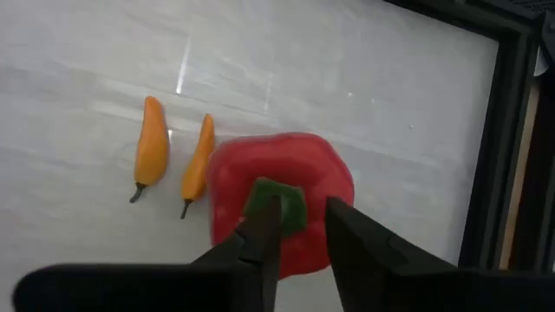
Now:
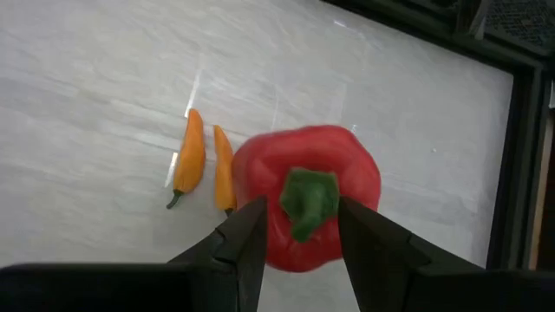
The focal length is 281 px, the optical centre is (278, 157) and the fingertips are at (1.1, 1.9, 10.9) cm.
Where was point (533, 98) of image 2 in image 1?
[518, 65]
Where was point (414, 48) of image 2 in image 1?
[402, 18]
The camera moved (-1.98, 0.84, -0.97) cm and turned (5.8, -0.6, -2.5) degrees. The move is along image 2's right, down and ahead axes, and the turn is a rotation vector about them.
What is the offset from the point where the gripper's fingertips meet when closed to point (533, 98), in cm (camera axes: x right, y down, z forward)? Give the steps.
Same point in image 1: (518, 65)
Lens distortion: small
Without the rotation = (518, 65) rotated by (-5.8, 0.6, 2.5) degrees = (520, 105)
Parallax in x = 520 - 533 = -13 px
Pixels from centre = 520 - 278 = 242 px
Depth = (focal length * move right - pixels from centre * move ahead) / parallax = (281 * (-1.98) - 242 * (-0.97)) / (-13) = (-556.38 - (-234.74)) / (-13) = -321.64 / (-13) = 24.7 cm
Right of the camera: about 22.7 cm
Down from the camera: about -5.3 cm
Offset = (right, down, depth) - fingertips = (22.7, -5.3, 24.7) - (1.1, 1.9, 10.9) = (21.6, -7.2, 13.8) cm
Would the fingertips close on that exact spot? no
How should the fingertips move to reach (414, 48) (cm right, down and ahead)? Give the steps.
Same point in image 1: (402, 18)
Lens distortion: small
Without the rotation = (402, 18) rotated by (-5.8, 0.6, 2.5) degrees = (405, 57)
Parallax in x = 405 - 414 = -9 px, too small to triangulate
Depth by eye: about 23.2 cm
Right of the camera = (x - centre x) * depth / focal length = (414 - 278) * 23.2 / 281 = 11.2 cm
Down from the camera = (y - centre y) * depth / focal length = (48 - 157) * 23.2 / 281 = -9.0 cm
Offset = (right, down, depth) - fingertips = (11.2, -9.0, 23.2) - (1.1, 1.9, 10.9) = (10.1, -10.9, 12.3) cm
Would the fingertips close on that exact spot? no
